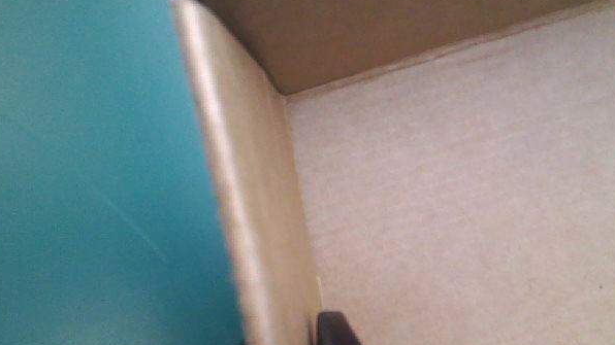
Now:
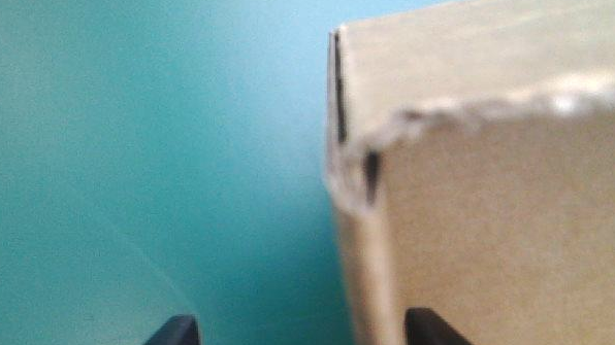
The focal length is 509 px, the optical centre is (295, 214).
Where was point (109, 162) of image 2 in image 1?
[90, 132]
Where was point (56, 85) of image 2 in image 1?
[45, 71]
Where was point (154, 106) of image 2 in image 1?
[127, 87]
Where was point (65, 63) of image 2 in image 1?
[53, 52]
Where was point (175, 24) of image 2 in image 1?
[144, 20]
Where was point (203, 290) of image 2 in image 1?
[169, 236]
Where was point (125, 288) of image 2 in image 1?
[104, 236]
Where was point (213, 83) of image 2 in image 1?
[175, 68]
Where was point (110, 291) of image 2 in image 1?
[92, 239]
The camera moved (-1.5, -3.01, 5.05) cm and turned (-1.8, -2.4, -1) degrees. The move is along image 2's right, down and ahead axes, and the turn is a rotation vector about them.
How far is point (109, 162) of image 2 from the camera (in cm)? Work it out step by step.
Match in image 1: (90, 132)
Lens distortion: small
Corrected for the turn = (90, 132) rotated by (1.8, 2.4, 1) degrees = (115, 114)
Disparity in y = 114 − 162 = -48 px
Pixels from centre = 114 − 214 = -100 px
Depth = (focal length × move down − pixels from centre × move ahead) / disparity = (509 × (-3.01) − (-100) × 5.05) / (-48) = (-1532.09 − (-505)) / (-48) = -1027.09 / (-48) = 21.4 cm
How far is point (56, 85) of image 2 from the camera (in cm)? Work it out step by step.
Match in image 1: (45, 71)
Lens distortion: small
Corrected for the turn = (45, 71) rotated by (1.8, 2.4, 1) degrees = (71, 52)
Disparity in y = 52 − 85 = -33 px
Pixels from centre = 52 − 214 = -162 px
Depth = (focal length × move down − pixels from centre × move ahead) / disparity = (509 × (-3.01) − (-162) × 5.05) / (-33) = (-1532.09 − (-818.1)) / (-33) = -713.99 / (-33) = 21.6 cm
